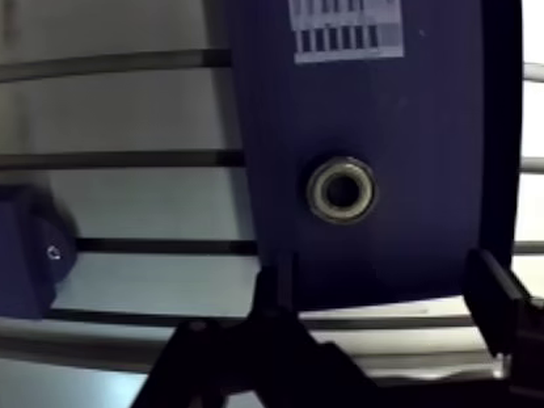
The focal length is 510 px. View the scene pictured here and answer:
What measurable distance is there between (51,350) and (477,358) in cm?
27.6

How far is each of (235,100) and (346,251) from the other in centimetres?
9.5

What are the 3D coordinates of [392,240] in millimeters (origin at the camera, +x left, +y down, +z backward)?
(-62, 19, -254)

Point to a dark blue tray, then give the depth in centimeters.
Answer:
[425,137], 23.3 centimeters

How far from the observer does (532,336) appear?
0.106m

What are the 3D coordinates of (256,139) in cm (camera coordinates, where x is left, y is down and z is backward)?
(0.7, -3.0, -23.6)

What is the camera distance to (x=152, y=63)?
0.238 m

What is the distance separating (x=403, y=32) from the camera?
214mm

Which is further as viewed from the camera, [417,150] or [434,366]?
[434,366]

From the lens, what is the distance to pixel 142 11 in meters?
0.221

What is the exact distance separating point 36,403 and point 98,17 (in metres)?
0.261

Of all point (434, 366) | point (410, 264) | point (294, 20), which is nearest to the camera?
point (294, 20)

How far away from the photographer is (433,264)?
10.16 inches

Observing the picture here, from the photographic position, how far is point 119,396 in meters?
0.301

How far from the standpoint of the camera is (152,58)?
9.32 inches

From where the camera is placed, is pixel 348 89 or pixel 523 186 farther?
pixel 523 186

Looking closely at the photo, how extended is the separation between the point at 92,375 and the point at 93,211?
0.364 ft

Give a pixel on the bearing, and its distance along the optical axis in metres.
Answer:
(342, 189), 0.243 metres

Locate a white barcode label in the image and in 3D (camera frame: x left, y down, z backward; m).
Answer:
(346, 21), at (-0.033, -0.082, -0.214)

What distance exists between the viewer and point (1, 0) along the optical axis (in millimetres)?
219
